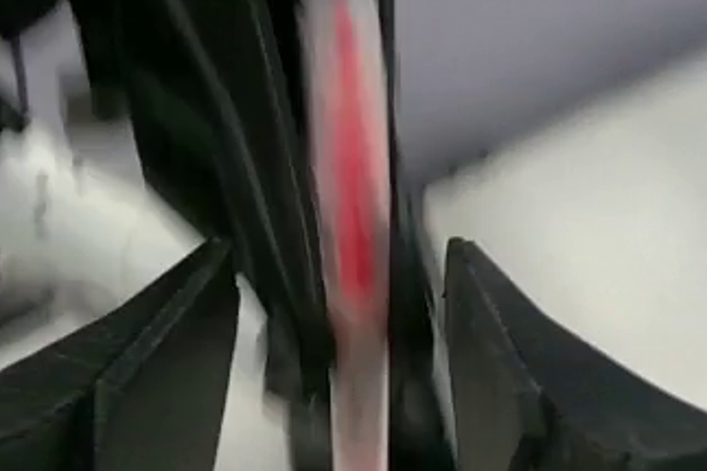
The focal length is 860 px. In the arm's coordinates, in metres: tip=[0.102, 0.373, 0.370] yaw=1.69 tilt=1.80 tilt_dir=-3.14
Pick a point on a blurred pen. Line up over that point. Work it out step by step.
Blurred pen: pixel (353, 266)
Where the gripper would land: (338, 262)
Error right in the image ≈ 0.010 m
Error up in the image ≈ -0.016 m
Image right, in the arm's axes = (cos(yaw), sin(yaw)) = (cos(1.69), sin(1.69)) = (-0.119, 0.993)
Image up, in the arm's axes = (-sin(yaw), cos(yaw)) = (-0.993, -0.119)
Move = error right × image right + error up × image up = 0.010 × (-0.119, 0.993) + (-0.016) × (-0.993, -0.119) = (0.015, 0.012) m
New position = tip + move = (0.102, 0.373) + (0.015, 0.012) = (0.117, 0.385) m
Length of the move = √(0.015² + 0.012²) = 0.019 m
Lined up before moving (within 0.02 m)? 0.019 < 0.02, so yes
